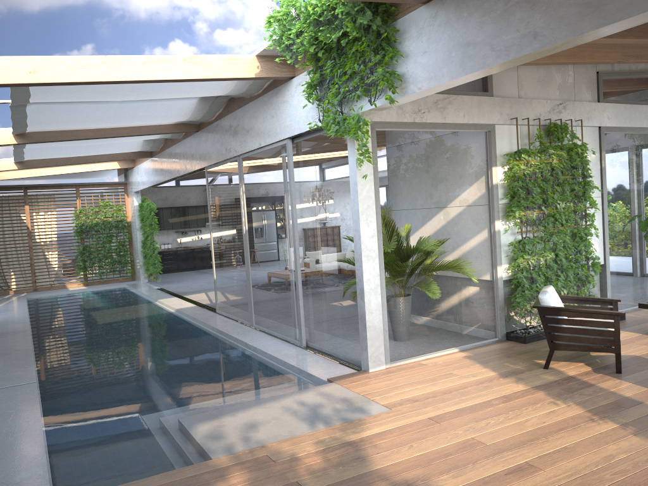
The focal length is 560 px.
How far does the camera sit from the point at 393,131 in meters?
6.13

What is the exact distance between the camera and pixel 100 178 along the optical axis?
680 inches

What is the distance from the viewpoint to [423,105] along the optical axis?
6248mm

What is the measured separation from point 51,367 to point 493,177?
6212mm

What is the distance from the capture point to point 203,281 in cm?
1606

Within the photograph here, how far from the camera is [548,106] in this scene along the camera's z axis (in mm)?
7223

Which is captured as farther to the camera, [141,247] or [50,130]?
[141,247]

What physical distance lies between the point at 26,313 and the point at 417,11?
35.4ft

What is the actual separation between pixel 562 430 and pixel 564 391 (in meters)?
0.91

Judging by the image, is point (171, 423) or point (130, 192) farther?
point (130, 192)

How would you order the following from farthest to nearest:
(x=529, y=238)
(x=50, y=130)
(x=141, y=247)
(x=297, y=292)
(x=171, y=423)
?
(x=141, y=247) → (x=50, y=130) → (x=297, y=292) → (x=529, y=238) → (x=171, y=423)

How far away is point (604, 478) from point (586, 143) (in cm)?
515

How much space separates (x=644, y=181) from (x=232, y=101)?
6369 mm

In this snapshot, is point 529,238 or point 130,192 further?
point 130,192

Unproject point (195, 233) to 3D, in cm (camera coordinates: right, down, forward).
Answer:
(-467, -33, 2045)

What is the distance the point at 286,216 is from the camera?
295 inches

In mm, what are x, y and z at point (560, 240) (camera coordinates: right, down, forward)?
(2953, -28, 6992)

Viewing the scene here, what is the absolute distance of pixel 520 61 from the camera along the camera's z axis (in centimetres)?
401

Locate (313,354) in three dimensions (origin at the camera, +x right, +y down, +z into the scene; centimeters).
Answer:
(-13, 139, 698)

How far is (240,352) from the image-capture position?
7.58m

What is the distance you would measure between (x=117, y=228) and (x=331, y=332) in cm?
1251

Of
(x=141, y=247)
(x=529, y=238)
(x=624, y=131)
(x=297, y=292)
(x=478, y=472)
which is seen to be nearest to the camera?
(x=478, y=472)

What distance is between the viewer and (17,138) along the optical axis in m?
9.18
